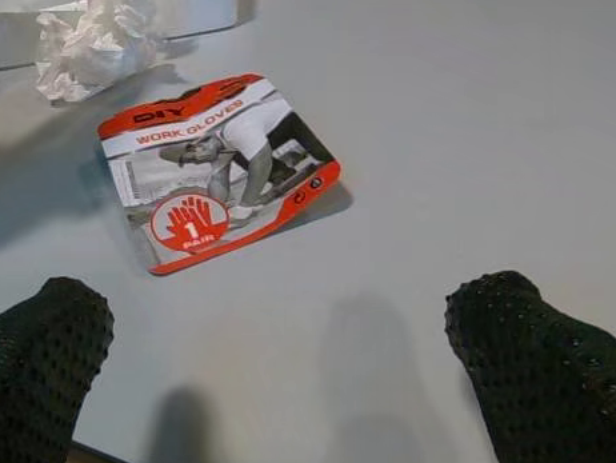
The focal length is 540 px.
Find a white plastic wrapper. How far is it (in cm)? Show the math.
Location: (86, 58)
Edges: (39, 23), (155, 20)
Size in pixels = sqrt((155 - 39)^2 + (23 - 20)^2) = 116 px
True size: about 6.0 cm
Distance from the camera = focal length * true size / size in pixels = 540 * 6.0 / 116 = 27.9 cm
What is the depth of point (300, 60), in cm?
25.3
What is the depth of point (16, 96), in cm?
27.4
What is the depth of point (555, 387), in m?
0.070
